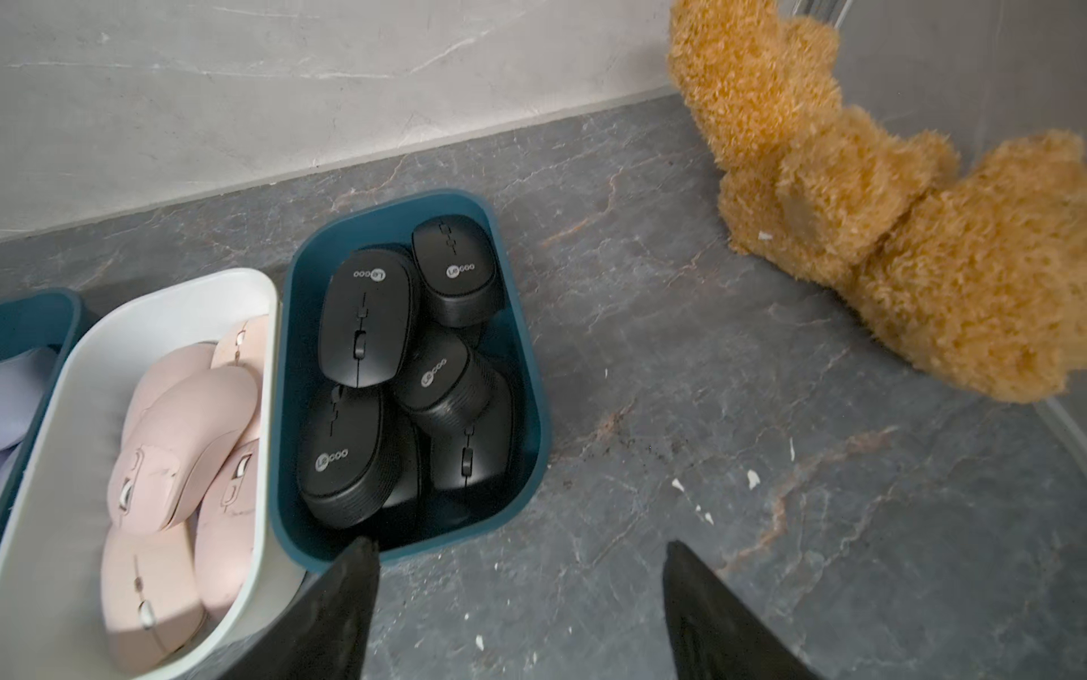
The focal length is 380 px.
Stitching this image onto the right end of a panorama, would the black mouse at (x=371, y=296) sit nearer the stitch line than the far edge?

Yes

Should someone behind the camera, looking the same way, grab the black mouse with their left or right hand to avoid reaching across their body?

Left

